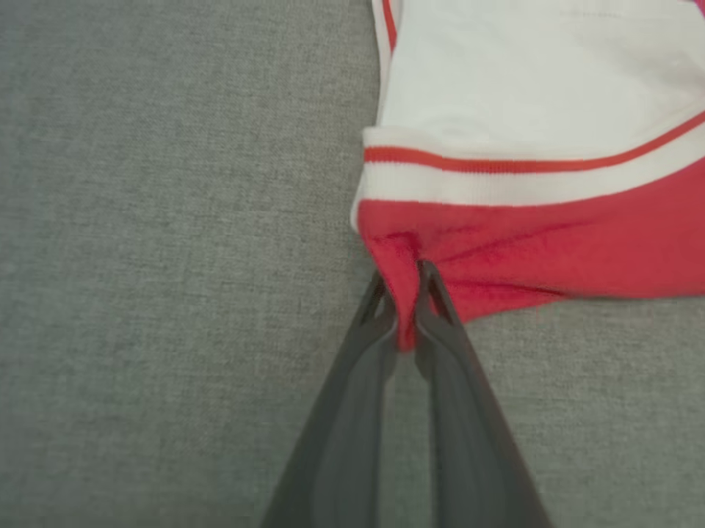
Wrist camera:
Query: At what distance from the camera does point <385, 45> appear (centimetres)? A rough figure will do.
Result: 13 cm.
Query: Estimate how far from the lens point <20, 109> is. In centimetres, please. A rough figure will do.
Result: 13 cm.
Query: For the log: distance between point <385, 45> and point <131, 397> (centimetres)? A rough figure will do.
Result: 15 cm.
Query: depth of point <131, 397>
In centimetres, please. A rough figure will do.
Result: 10 cm.
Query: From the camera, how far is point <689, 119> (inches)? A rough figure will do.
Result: 5 in.
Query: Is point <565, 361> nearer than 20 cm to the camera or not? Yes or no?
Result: Yes.
